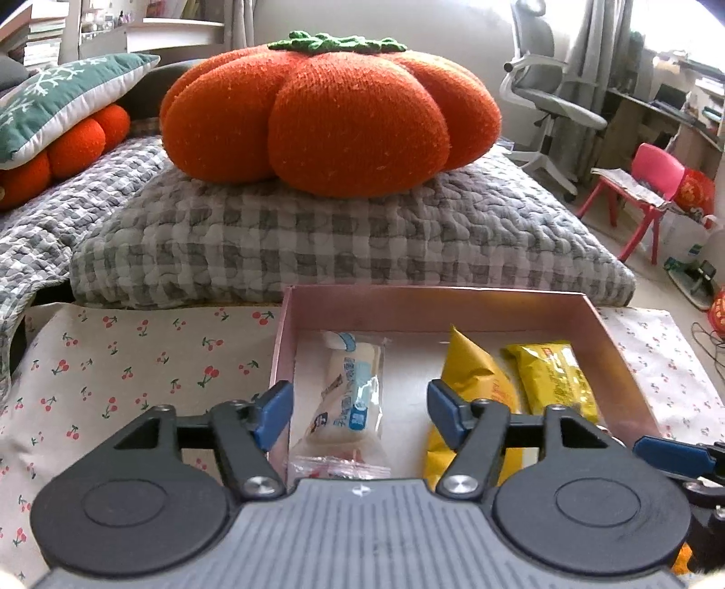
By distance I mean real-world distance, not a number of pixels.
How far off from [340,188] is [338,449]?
186 mm

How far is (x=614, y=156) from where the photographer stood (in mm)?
1501

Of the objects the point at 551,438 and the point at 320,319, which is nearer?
the point at 551,438

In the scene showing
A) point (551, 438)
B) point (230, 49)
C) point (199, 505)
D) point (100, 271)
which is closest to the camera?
point (199, 505)

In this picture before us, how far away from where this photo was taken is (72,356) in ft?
0.697

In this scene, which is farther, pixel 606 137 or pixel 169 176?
pixel 606 137

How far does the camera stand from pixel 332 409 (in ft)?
0.597

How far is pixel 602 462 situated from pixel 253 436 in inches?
3.45

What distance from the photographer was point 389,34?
4.759 ft

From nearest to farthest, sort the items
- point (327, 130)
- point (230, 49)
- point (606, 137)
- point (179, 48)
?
point (327, 130) → point (179, 48) → point (230, 49) → point (606, 137)

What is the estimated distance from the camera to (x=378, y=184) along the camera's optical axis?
0.812 feet

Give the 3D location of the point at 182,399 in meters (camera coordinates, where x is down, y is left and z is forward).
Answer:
(0.064, 0.124, 0.208)

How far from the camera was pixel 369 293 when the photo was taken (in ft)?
0.778

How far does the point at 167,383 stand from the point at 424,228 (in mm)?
242

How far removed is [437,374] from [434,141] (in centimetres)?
17.4

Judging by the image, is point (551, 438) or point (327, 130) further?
point (327, 130)

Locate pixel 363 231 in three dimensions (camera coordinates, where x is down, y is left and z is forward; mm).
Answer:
(-64, -3, 275)

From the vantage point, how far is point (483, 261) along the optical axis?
287 millimetres

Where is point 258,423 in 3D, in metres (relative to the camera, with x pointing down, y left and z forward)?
(0.033, 0.029, 0.089)

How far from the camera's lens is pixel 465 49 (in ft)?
4.922

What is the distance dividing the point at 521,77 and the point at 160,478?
185.1 cm

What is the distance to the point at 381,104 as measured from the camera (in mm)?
207
